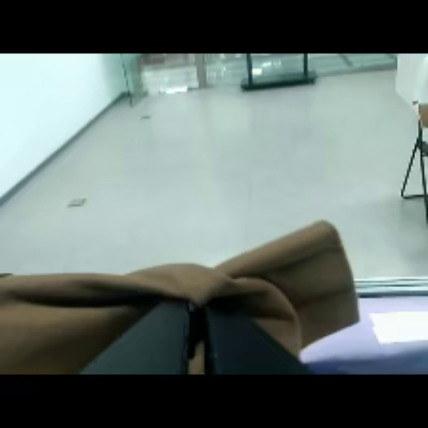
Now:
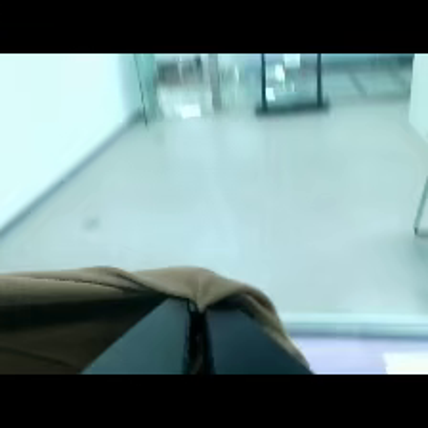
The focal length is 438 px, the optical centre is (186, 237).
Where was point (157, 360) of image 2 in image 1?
on the gripper
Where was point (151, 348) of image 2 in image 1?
on the gripper
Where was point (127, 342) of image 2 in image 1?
on the gripper
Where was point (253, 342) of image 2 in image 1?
on the gripper
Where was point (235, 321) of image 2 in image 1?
on the gripper
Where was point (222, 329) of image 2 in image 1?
on the gripper
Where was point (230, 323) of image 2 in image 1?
on the gripper
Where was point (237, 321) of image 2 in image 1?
on the gripper
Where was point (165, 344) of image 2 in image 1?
on the gripper
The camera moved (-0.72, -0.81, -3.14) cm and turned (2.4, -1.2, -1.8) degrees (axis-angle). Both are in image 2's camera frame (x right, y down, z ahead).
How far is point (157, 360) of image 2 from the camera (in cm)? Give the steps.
In image 1: it moves with the camera, so can't triangulate
Estimated depth ≈ 12.7 cm
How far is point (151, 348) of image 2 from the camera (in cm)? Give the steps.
In image 1: it moves with the camera, so can't triangulate
Estimated depth ≈ 13.0 cm
